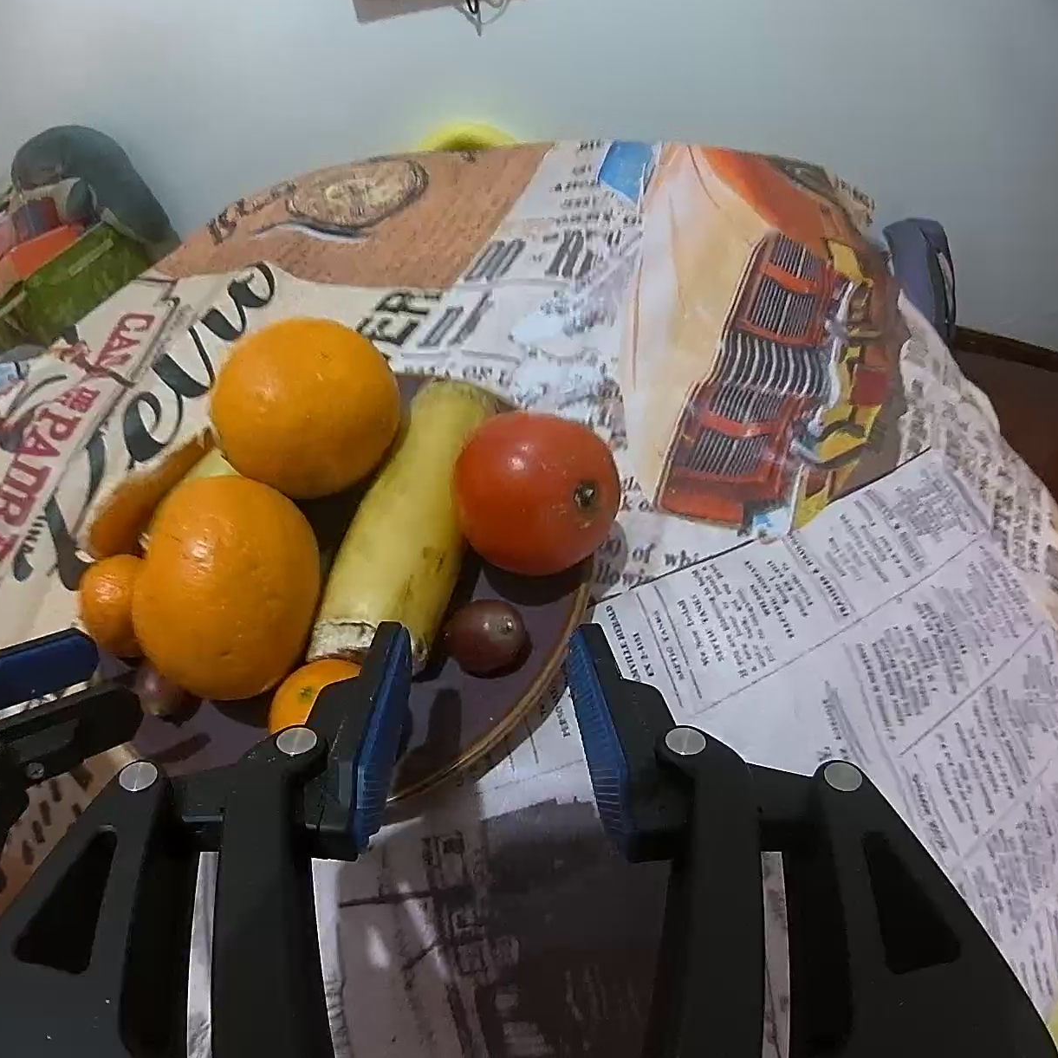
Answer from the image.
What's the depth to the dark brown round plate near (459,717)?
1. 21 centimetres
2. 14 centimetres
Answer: 2
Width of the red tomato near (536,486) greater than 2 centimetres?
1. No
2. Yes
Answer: 2
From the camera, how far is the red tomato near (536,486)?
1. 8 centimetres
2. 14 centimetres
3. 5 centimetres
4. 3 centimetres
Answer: 2
